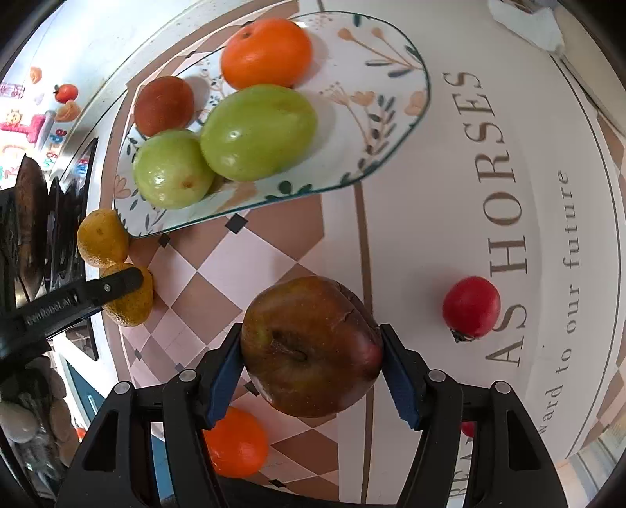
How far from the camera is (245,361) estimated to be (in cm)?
9.6

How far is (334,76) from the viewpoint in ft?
0.415

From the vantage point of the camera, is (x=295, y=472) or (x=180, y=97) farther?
(x=295, y=472)

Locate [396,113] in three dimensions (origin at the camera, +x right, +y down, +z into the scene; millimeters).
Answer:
(46, -82, 107)

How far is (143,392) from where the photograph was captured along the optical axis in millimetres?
60

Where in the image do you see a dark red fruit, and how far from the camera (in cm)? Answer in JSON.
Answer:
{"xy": [164, 104], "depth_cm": 12.8}

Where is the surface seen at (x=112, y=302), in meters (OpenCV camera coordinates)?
(-0.161, 0.030, 0.145)

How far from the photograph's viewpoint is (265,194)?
124 millimetres

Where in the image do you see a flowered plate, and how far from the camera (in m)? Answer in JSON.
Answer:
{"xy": [391, 98], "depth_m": 0.110}

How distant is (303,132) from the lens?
10.5cm

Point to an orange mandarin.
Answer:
(266, 53)

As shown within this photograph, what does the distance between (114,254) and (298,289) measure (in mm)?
207

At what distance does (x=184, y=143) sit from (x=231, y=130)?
0.121 ft

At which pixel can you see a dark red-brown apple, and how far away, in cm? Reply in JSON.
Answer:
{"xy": [309, 348], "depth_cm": 8.5}

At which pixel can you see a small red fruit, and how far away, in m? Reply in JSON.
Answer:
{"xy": [471, 307], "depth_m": 0.096}

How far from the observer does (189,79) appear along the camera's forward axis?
0.153 meters

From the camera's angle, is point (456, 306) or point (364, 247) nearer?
point (456, 306)

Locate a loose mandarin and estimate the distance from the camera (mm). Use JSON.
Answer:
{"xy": [234, 442], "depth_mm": 128}

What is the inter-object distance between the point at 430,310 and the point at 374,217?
0.062 meters

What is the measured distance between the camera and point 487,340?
0.366 ft

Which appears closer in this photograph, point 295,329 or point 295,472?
point 295,329

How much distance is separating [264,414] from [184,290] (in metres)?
0.120

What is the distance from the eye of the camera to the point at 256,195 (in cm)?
12.7
